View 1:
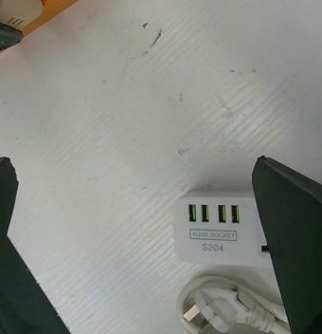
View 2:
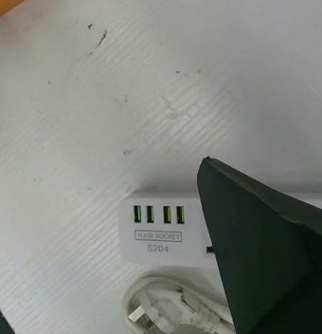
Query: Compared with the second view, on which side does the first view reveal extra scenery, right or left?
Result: left
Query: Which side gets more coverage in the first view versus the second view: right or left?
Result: left
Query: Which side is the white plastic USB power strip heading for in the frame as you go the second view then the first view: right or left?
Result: right
